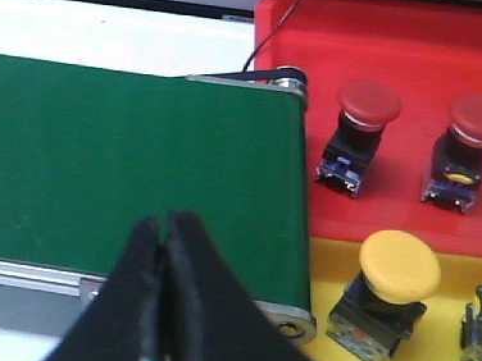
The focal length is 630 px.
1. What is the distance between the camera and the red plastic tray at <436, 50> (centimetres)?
54 cm.
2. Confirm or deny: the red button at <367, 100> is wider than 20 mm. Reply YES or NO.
YES.
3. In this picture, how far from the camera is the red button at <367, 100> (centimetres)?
39 cm.
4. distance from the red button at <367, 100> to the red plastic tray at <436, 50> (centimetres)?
20 cm.
